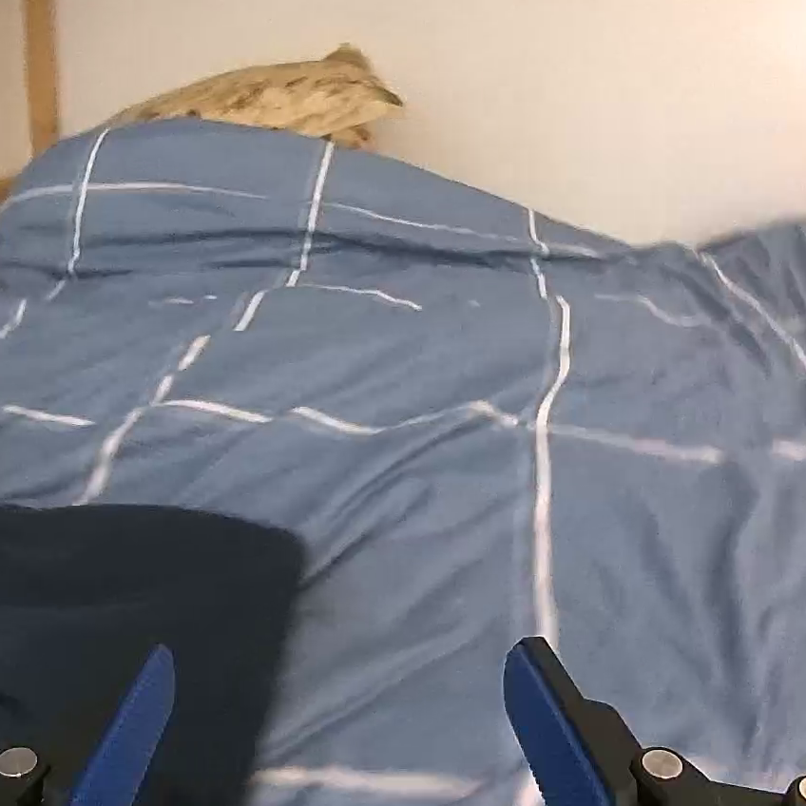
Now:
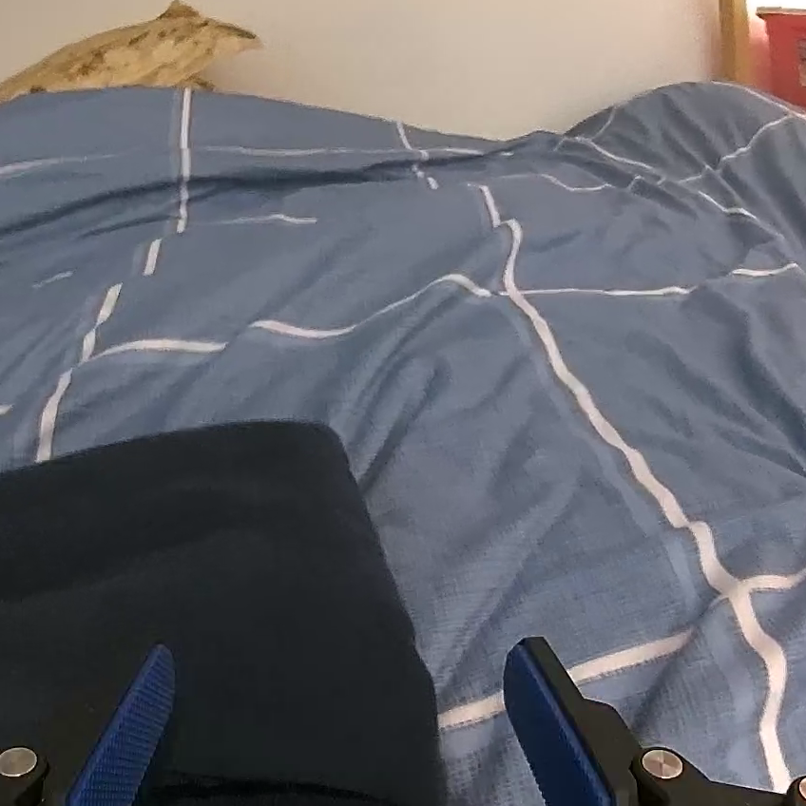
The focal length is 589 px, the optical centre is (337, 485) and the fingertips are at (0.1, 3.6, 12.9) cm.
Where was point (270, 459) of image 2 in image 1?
[241, 548]
